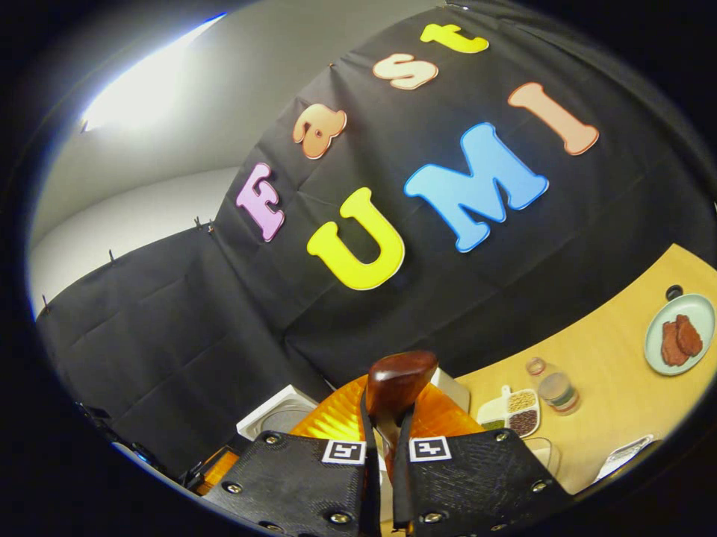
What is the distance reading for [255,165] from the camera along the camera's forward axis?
939mm

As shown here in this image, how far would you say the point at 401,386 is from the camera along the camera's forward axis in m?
0.084

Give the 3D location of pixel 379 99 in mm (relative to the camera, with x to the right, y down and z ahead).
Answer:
(51, -673, 644)

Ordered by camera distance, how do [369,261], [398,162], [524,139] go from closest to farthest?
[524,139] < [398,162] < [369,261]

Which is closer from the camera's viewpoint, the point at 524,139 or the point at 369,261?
the point at 524,139

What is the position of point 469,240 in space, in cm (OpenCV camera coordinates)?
(31.6, -9.3, 63.6)

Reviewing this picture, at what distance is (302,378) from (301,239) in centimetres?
68.7

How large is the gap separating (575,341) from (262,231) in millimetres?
1163

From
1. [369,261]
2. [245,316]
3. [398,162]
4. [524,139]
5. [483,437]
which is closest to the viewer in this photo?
[483,437]

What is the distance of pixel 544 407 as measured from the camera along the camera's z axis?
1.038 ft

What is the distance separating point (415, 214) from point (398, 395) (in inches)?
26.70

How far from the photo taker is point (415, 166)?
659 mm

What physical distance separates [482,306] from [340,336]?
56.0 centimetres

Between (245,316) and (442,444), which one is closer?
(442,444)

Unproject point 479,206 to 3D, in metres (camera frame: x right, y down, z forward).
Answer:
(0.335, -0.202, 0.595)

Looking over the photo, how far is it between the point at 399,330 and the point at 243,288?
0.702m

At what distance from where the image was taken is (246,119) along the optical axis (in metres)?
1.732

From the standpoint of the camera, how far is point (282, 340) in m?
1.011

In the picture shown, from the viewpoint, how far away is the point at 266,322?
99.8 cm

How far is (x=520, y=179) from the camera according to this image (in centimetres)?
51.0

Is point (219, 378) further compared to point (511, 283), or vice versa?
point (219, 378)

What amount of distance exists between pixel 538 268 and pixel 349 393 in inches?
26.64

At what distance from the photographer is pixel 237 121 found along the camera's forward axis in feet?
5.566
